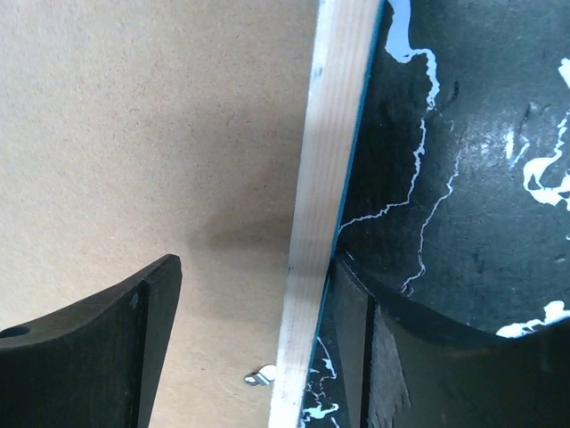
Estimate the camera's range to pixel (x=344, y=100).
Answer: 12.2 centimeters from the camera.
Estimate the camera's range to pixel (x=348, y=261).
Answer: 13.6 centimeters from the camera.
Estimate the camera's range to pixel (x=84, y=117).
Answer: 15.6 centimeters from the camera.
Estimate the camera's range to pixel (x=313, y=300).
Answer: 16.0 centimeters from the camera.
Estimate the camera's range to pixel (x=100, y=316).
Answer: 8.4 centimeters from the camera.
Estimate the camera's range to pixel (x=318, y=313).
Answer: 16.4 centimeters from the camera.
